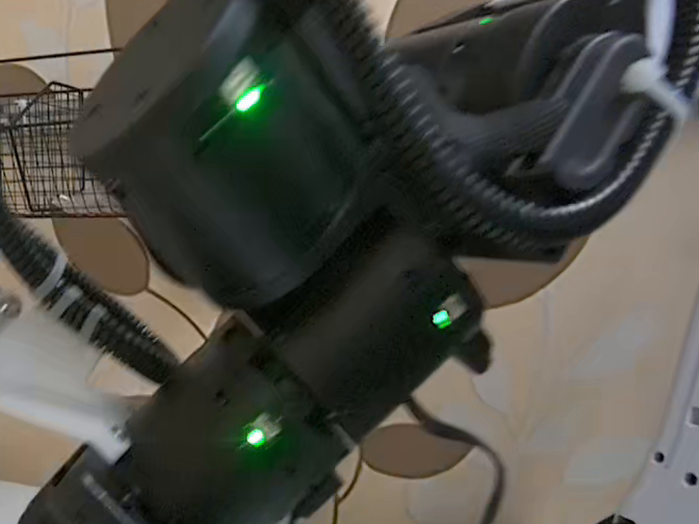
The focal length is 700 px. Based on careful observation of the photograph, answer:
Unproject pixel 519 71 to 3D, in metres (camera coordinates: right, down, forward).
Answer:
(0.044, -0.049, 0.239)

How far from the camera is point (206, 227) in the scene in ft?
0.601

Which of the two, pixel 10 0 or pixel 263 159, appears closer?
pixel 263 159

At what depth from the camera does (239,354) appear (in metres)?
0.214

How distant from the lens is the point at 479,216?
21.3 centimetres

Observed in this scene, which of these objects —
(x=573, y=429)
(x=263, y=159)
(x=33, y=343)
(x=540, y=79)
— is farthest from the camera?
(x=573, y=429)

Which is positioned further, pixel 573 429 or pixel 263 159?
pixel 573 429

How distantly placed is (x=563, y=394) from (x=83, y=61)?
1.892ft

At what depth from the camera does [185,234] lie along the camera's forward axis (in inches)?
7.26

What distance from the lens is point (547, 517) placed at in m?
0.733

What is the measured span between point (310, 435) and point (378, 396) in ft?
0.074

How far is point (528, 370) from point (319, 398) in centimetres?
54.6

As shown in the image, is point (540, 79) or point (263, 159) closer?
point (263, 159)

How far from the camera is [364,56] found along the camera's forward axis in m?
0.189

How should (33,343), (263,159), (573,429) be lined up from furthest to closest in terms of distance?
(573,429) → (33,343) → (263,159)

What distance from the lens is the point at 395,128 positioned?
0.645 feet

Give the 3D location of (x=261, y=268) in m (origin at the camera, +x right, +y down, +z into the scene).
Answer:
(-0.024, 0.002, 0.192)

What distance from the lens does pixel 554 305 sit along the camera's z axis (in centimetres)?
72.0

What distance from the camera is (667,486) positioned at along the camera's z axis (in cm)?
40.9

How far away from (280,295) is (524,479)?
1.952ft

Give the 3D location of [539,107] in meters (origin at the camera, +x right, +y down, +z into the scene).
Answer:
(0.048, -0.038, 0.230)

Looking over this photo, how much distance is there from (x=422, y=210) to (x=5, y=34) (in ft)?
2.382
